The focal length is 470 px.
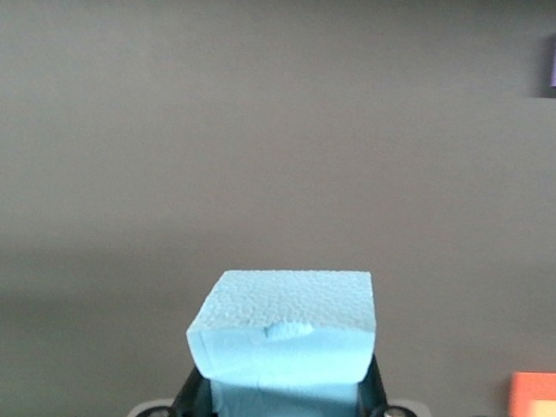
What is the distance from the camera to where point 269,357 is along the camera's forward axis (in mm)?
133

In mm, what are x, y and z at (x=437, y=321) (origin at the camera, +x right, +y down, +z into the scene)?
(203, 144, 573)

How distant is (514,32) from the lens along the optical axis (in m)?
0.495

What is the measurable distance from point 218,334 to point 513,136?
19.43 inches

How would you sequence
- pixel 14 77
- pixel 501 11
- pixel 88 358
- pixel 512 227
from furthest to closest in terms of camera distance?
pixel 88 358
pixel 14 77
pixel 512 227
pixel 501 11

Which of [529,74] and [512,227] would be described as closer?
[529,74]

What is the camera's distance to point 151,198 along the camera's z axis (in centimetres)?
60.4

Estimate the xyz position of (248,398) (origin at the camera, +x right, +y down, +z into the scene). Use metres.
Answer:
(-0.009, 0.057, 0.139)

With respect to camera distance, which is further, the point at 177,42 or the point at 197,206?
the point at 197,206

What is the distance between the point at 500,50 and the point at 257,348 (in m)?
0.496

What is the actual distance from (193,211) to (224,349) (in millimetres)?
474

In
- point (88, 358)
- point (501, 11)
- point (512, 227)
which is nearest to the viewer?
point (501, 11)

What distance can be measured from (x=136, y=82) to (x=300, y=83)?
200mm

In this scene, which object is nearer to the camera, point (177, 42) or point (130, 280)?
point (177, 42)

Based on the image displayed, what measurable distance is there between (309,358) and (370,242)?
45.0 centimetres

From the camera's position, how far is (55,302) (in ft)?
2.155

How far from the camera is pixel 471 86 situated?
51.3 centimetres

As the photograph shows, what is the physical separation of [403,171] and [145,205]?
326mm

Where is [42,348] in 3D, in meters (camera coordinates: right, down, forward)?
(-0.336, 0.200, 0.676)

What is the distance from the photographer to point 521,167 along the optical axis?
0.521 metres

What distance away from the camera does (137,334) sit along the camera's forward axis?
647mm

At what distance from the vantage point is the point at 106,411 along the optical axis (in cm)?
68.0

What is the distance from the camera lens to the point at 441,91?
0.520 metres
